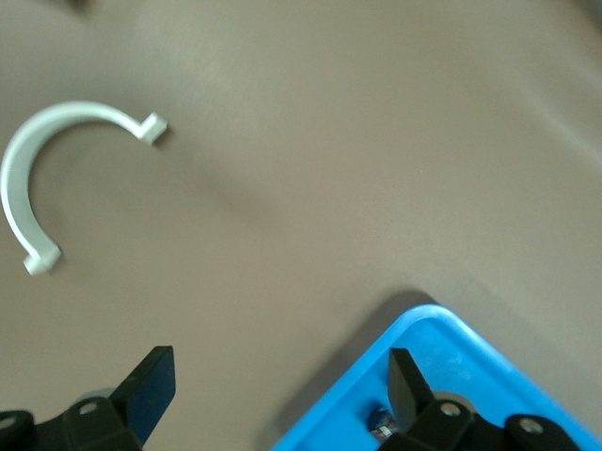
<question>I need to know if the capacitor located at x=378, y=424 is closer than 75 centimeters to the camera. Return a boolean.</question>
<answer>True</answer>
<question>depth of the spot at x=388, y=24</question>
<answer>34.7 centimeters</answer>
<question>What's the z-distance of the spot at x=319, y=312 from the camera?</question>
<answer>37.8 centimeters</answer>
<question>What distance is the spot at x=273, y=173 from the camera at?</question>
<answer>36.4 centimeters</answer>
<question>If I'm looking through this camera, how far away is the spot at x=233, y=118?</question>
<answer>35.9 centimeters</answer>
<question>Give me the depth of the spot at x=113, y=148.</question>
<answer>36.4 centimeters</answer>
